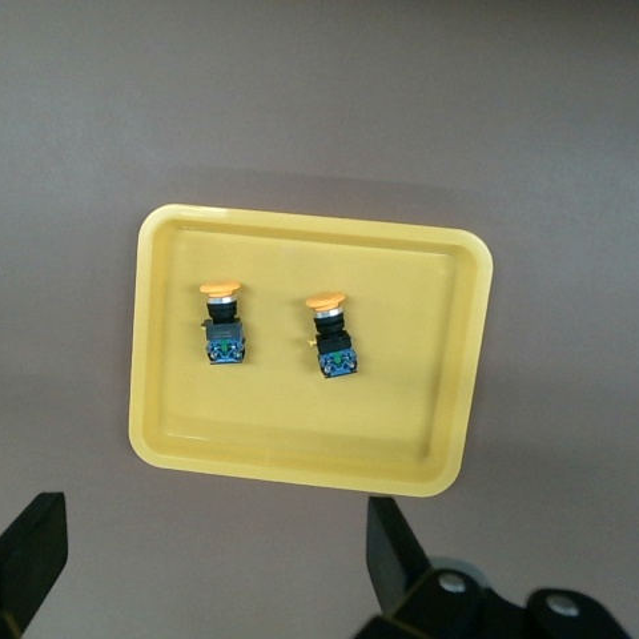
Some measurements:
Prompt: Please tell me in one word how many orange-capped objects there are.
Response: Two

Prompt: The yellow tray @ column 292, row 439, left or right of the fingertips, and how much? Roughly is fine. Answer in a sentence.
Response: Laterally, the yellow tray @ column 292, row 439 lies away from the gripper tips by 2 inches to the right.

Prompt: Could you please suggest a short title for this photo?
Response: Push-Button Switches on a Tray

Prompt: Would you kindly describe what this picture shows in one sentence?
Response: A yellow rectangular tray on a plain grey surface holds orange-capped parts with black and blue bodies, with black gripper fingers visible at the bottom of the view.

